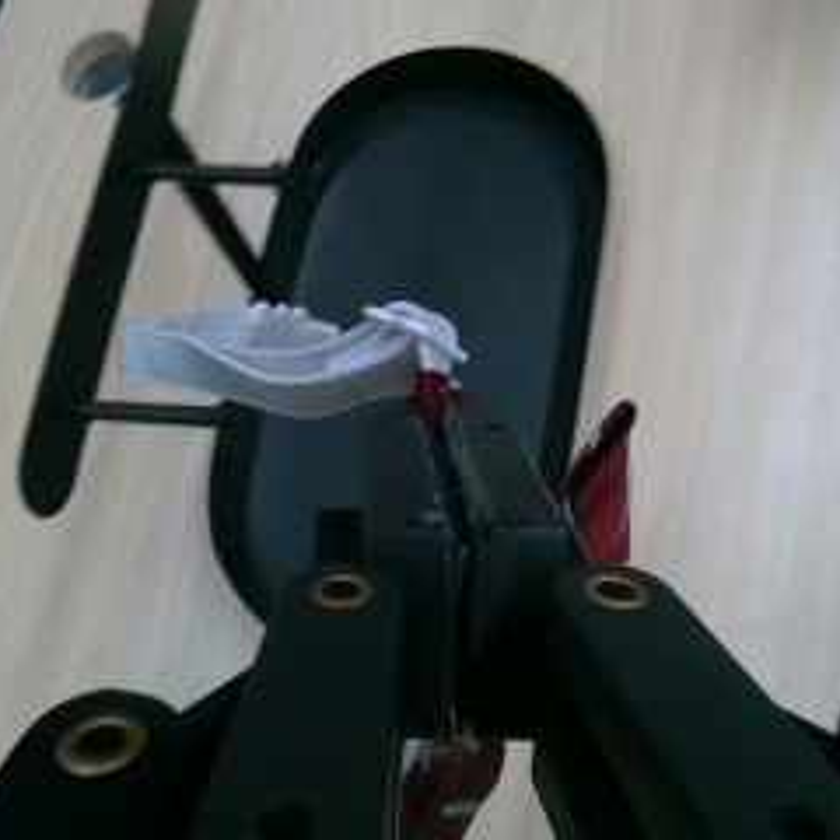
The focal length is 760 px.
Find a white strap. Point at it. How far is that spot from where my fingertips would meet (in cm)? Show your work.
Where the fingertips would meet: at (429, 470), depth ≈ 11.4 cm
White strap: at (267, 358), depth ≈ 15.6 cm
Ahead = object depth - fingertip depth = 15.6 - 11.4 = 4.2 cm
Right of the fingertips ≈ -2.9 cm
Down from the fingertips ≈ -2.0 cm
Straight-line distance = √(ahead² + right² + down²) = √(4.2² + (-2.9)² + (-2.0)²) = 5.5 cm
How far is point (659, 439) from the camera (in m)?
0.337
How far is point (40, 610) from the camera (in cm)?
36.7
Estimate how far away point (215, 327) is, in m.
0.163
